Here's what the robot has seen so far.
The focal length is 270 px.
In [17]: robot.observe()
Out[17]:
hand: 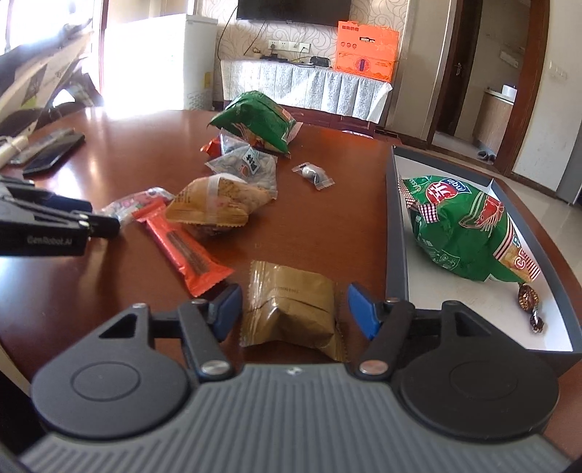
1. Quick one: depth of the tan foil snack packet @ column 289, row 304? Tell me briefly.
The camera is 12.1 cm from the tan foil snack packet @ column 289, row 304.
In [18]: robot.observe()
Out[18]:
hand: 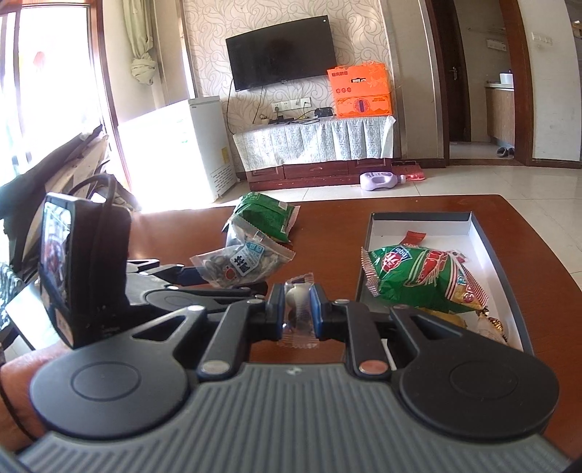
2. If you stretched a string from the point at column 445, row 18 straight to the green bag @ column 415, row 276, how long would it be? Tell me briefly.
They're about 404.0 cm apart.
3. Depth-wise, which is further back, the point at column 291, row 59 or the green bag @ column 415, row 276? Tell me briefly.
The point at column 291, row 59 lies farther out.
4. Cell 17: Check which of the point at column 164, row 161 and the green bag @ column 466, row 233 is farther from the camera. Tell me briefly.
The point at column 164, row 161 lies farther out.
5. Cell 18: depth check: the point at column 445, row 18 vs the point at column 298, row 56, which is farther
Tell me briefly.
My answer is the point at column 445, row 18.
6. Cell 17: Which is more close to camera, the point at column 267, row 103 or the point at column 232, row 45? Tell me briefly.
The point at column 267, row 103 is closest.
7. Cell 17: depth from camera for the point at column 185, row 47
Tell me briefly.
155.6 cm from the camera.
